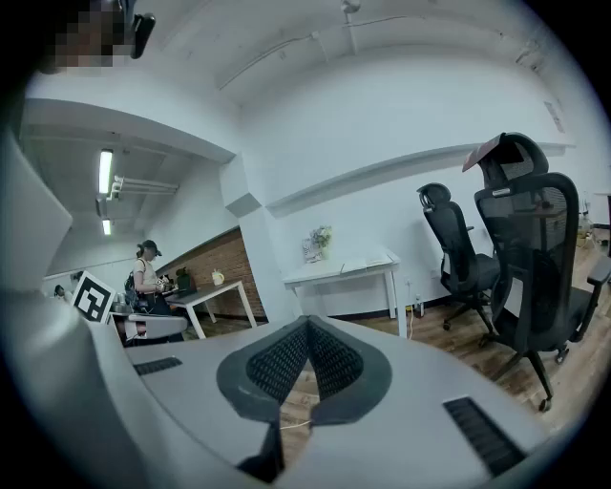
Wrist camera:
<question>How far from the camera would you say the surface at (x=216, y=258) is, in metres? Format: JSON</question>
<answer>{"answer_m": 2.174}</answer>
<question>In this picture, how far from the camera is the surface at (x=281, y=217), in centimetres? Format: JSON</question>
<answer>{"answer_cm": 162.7}</answer>
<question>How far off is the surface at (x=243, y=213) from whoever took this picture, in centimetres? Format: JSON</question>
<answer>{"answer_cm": 158.2}</answer>
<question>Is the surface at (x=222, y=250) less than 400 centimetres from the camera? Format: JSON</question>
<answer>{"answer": true}</answer>
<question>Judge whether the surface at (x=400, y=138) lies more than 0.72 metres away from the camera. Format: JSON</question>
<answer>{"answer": true}</answer>
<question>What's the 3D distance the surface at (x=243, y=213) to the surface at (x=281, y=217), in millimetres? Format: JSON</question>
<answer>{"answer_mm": 444}</answer>
